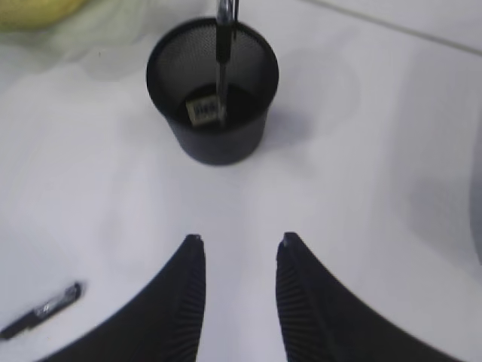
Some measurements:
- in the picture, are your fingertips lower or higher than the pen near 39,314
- In the picture, the fingertips appear higher than the pen near 39,314.
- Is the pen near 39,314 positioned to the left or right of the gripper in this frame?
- Should be left.
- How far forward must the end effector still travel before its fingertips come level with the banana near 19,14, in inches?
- Around 10 in forward.
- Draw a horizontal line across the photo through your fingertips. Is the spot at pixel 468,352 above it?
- No.
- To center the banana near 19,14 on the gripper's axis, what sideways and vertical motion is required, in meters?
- Shift 0.18 m to the left and 0.06 m up.
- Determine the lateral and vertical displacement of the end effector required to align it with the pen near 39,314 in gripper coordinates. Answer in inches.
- To center the pen near 39,314 on the tool axis, the gripper moves 6 in to the left and 6 in down.
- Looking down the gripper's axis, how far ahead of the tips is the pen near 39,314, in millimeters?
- Roughly 123 mm.
